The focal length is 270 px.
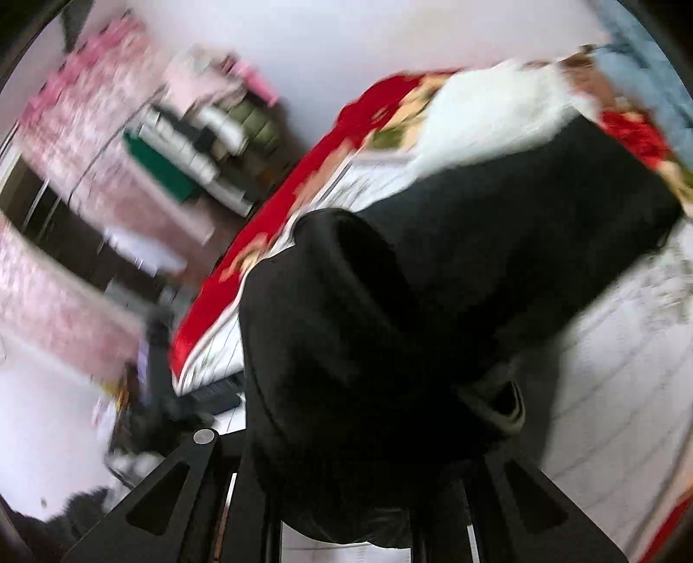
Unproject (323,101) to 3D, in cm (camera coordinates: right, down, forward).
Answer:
(-13.6, -102.4, 113.1)

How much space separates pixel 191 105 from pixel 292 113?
24.24 inches

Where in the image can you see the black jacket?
(412, 312)

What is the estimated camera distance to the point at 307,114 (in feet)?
4.153

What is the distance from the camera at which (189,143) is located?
102.6cm

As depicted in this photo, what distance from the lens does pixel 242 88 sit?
45.68 inches

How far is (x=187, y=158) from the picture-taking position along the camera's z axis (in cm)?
108.9

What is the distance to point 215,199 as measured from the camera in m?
1.376

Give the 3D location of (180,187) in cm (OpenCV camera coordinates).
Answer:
(-96.6, -60.0, 119.5)

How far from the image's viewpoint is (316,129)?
1352 millimetres

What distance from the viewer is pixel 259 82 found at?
1121 mm

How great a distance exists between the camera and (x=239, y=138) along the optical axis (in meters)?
1.121
